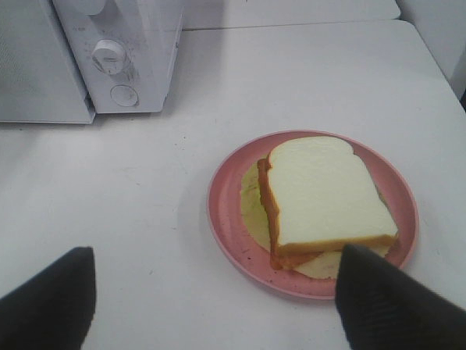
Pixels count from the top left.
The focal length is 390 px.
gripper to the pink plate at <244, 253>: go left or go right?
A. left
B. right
B.
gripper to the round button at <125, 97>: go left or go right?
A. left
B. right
A.
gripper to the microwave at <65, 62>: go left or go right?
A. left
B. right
A.
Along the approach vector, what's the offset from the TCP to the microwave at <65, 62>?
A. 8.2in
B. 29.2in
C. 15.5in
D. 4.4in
C.
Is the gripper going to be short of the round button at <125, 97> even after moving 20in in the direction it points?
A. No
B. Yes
A.
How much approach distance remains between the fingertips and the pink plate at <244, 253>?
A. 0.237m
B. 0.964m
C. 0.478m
A.
